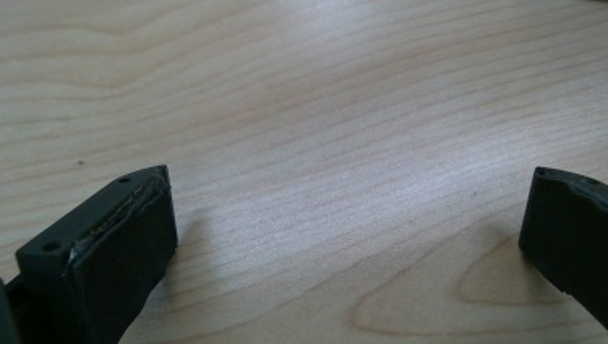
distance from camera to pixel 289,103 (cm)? 12.4 cm
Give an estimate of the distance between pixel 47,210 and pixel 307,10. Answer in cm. 11.7 cm
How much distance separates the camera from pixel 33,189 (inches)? 4.6 in
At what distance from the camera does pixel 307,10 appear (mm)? 141 mm
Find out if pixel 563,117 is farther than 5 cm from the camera Yes
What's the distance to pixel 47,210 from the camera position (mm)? 114 mm
